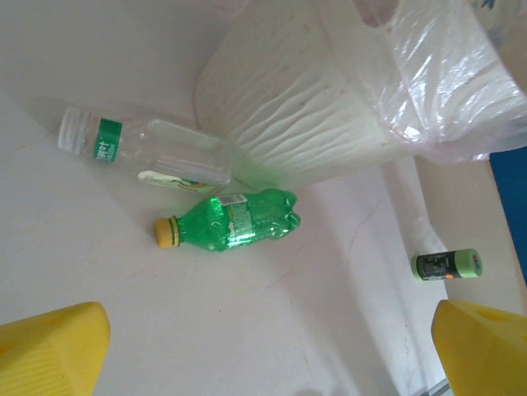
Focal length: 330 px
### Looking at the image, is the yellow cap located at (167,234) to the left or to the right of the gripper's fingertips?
Left.

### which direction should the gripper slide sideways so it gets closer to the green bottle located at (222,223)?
Left.

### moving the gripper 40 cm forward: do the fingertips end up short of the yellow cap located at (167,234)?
No.

